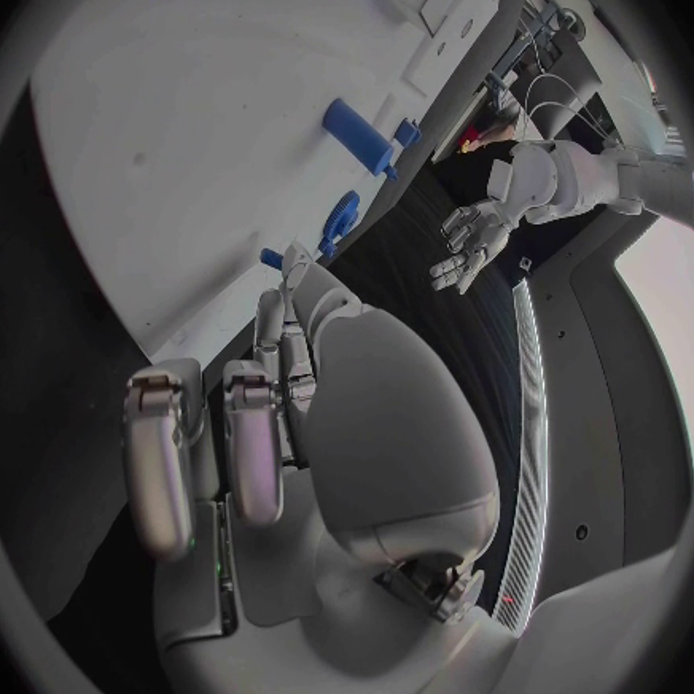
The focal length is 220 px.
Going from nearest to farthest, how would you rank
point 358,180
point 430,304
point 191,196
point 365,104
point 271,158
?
point 191,196, point 271,158, point 365,104, point 358,180, point 430,304

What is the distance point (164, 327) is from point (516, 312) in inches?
111.76

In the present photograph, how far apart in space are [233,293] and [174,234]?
0.100 metres

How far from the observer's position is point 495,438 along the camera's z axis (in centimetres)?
107.8

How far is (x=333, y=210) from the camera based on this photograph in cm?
22.5

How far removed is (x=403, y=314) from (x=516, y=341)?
1684 millimetres

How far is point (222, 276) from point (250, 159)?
5.9 cm

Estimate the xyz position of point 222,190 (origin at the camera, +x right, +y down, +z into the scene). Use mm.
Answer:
(-49, -50, 67)

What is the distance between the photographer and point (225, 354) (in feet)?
0.745

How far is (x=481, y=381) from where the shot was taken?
3.833 feet

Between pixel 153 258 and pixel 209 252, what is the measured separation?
0.031 m

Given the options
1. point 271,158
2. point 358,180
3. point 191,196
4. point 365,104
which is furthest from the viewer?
point 358,180

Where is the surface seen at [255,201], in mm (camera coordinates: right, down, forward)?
(-46, -59, 91)

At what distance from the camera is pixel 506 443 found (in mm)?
1141

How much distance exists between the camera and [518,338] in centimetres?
181.7

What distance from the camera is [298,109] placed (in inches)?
2.68

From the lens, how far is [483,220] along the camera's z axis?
290mm

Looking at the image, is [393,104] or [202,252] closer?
[202,252]

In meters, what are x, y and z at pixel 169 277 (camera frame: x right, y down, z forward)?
(-0.075, -0.023, 0.069)

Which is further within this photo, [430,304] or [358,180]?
[430,304]

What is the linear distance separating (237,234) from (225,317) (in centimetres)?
9.3

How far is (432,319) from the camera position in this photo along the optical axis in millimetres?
1060

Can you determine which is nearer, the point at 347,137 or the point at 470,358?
the point at 347,137
